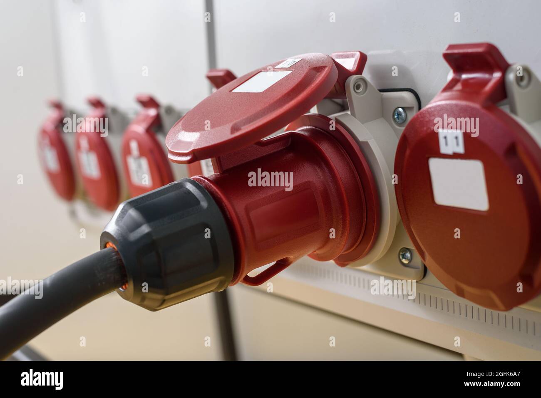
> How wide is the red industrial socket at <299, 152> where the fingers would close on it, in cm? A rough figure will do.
10
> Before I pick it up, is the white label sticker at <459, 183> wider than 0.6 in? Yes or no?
Yes.
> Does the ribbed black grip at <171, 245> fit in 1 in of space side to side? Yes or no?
No.
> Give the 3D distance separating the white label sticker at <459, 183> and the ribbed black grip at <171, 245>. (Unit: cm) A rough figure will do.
14
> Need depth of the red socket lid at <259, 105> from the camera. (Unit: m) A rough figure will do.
0.38
